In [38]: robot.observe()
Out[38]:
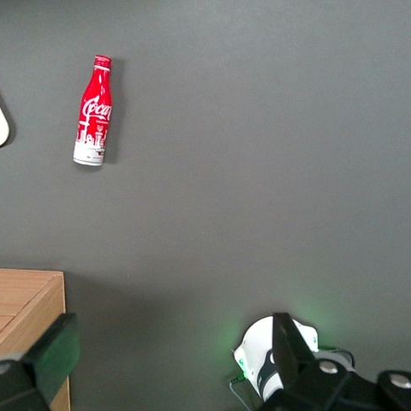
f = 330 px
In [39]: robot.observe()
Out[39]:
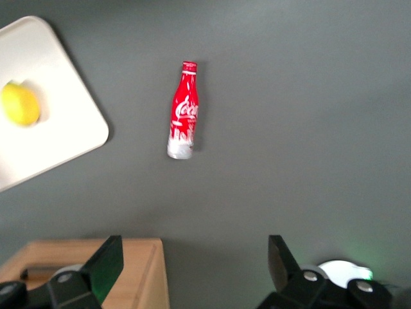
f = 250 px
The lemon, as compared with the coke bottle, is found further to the left in the image.
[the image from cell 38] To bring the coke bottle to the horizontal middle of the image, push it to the right.
